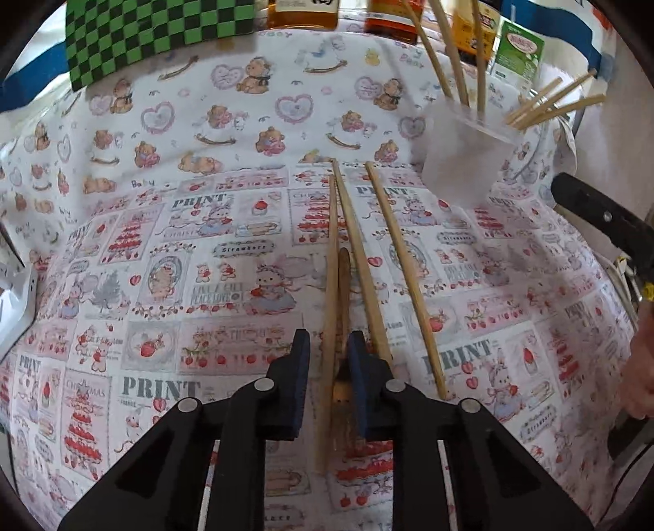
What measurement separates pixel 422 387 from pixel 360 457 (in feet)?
0.165

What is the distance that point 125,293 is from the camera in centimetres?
13.7

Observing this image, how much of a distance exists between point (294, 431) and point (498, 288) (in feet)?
0.595

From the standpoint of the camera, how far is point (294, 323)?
138 mm

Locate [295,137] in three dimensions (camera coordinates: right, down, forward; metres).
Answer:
(-0.030, -0.137, 0.225)

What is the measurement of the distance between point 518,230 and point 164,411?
0.348m

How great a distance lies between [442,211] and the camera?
21.9 centimetres

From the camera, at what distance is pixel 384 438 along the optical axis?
2.54 inches

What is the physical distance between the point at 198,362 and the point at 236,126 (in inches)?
8.08

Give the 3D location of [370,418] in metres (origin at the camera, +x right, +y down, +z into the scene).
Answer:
(0.014, 0.044, 0.066)

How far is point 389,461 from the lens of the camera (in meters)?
0.093

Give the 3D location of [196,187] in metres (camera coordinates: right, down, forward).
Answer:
(-0.128, -0.085, 0.216)

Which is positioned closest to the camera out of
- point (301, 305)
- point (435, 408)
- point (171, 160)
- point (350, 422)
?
point (435, 408)

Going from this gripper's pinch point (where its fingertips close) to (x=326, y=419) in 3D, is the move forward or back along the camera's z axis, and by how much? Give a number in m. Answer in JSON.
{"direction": "back", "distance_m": 0.026}

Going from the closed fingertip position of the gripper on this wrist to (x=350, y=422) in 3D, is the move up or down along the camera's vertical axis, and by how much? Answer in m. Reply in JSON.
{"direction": "down", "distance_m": 0.038}

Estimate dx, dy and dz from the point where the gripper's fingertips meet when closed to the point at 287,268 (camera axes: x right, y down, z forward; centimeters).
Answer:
(-2.5, -3.8, 3.2)

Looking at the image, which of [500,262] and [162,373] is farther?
[500,262]

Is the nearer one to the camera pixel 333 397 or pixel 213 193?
pixel 333 397

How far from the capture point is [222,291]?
0.482 ft

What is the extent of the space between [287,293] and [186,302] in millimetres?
65

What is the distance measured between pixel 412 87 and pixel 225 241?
0.235 metres

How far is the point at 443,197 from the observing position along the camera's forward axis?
0.230 m

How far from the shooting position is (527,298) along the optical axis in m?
0.161

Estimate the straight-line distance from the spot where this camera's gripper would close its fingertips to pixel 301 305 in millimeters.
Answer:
26

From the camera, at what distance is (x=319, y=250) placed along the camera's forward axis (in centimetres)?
17.4

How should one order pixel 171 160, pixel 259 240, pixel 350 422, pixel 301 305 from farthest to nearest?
pixel 171 160, pixel 259 240, pixel 301 305, pixel 350 422
